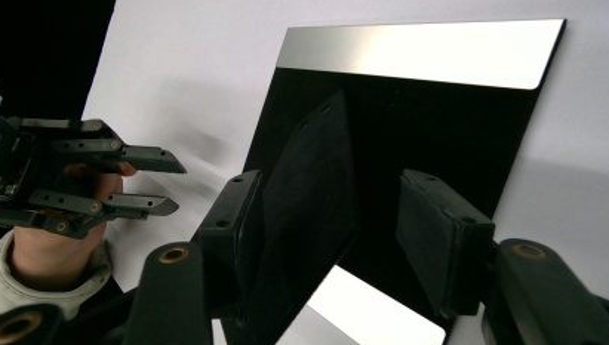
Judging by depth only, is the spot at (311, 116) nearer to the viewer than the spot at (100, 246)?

yep

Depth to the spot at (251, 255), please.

roughly 8 centimeters

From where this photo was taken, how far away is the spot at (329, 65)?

roughly 20 centimeters

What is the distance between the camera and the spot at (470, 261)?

roughly 7 centimeters

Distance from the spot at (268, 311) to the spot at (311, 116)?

roughly 13 centimeters

